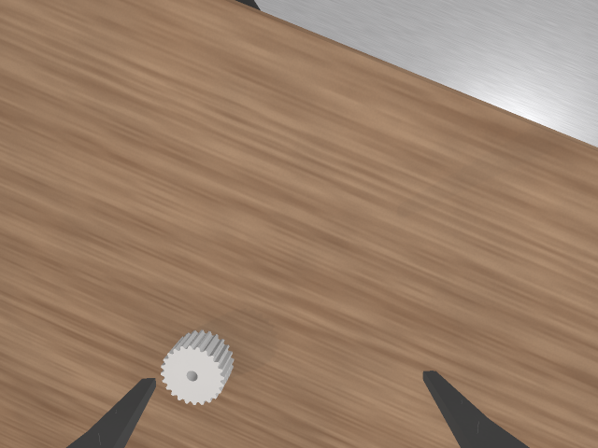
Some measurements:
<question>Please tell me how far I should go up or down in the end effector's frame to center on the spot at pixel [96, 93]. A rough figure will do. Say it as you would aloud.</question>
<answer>Up eleven centimetres.</answer>
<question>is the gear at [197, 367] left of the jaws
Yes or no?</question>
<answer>Yes.</answer>
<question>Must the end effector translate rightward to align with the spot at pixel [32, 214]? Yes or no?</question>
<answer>No.</answer>
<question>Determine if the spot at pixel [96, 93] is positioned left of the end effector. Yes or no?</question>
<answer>Yes.</answer>
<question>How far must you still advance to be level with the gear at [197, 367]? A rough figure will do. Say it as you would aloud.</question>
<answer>Four centimetres.</answer>
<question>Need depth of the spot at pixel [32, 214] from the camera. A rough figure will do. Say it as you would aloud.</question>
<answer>Twenty centimetres.</answer>
